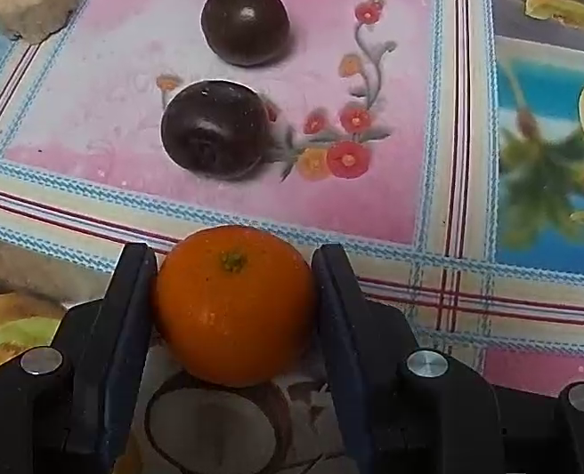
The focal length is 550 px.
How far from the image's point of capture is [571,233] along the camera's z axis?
140 mm

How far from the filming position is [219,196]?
0.475 feet

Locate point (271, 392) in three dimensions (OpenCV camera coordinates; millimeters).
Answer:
(-4, 37, 125)

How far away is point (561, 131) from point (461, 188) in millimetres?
41

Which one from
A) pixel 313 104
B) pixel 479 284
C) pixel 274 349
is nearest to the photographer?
pixel 274 349

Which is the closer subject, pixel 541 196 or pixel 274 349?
pixel 274 349

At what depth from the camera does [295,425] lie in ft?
0.399

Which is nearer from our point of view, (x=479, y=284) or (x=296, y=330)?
(x=296, y=330)

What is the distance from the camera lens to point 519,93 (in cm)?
15.9

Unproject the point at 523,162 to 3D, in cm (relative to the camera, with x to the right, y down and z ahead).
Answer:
(6.8, -1.9, 14.9)

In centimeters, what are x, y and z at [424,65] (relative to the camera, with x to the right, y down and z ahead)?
(4.3, -5.2, 16.3)

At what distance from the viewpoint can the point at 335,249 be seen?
0.388 feet

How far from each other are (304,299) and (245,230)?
0.062 feet

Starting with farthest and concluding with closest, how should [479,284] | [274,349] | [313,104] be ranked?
[313,104], [479,284], [274,349]

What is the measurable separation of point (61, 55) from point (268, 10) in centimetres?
7.3

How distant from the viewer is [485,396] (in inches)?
3.07

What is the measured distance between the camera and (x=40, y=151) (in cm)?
15.0

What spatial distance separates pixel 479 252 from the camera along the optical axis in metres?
0.138

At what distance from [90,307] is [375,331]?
0.169 ft

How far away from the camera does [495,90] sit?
159 millimetres

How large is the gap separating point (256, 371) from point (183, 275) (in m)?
0.025

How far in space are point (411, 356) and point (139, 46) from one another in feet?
0.436

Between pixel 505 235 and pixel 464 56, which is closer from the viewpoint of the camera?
pixel 505 235
